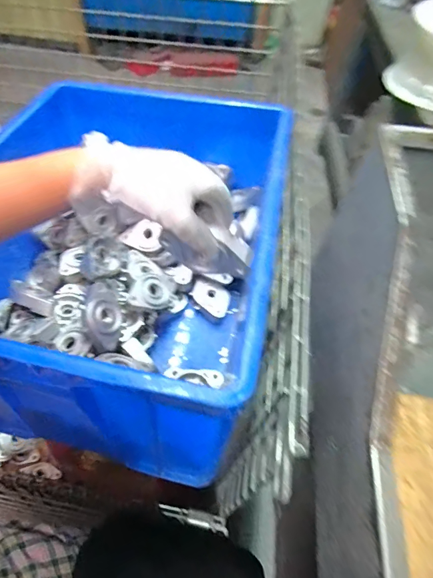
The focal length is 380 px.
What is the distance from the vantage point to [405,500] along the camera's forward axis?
12.66 inches

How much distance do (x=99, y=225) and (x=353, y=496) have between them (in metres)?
0.585

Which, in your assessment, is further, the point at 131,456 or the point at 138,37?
the point at 138,37

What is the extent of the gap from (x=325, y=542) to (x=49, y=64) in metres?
1.318

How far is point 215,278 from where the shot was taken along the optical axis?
716mm

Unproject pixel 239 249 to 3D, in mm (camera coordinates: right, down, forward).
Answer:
(20, -39, 398)

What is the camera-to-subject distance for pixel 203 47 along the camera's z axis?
1.079 meters

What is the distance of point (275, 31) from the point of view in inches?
42.42

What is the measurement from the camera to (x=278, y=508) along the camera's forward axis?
1.024 metres

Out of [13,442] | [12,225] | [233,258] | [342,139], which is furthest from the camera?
[342,139]

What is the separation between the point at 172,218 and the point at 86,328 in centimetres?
26.0

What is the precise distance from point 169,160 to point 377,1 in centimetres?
167.8

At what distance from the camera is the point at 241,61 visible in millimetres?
1137

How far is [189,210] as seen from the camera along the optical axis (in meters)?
0.352

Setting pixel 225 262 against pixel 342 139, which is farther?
pixel 342 139

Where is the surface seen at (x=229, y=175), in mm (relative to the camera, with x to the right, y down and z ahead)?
(16, -195, 678)

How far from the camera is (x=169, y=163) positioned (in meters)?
0.348

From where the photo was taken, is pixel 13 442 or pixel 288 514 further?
pixel 288 514

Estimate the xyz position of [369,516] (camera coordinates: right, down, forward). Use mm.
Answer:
(119, 182, 309)

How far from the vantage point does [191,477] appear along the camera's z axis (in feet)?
1.689

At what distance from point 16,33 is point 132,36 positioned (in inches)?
12.36

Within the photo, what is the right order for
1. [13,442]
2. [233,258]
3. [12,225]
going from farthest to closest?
[13,442] > [233,258] > [12,225]

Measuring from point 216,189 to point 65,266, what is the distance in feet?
1.309
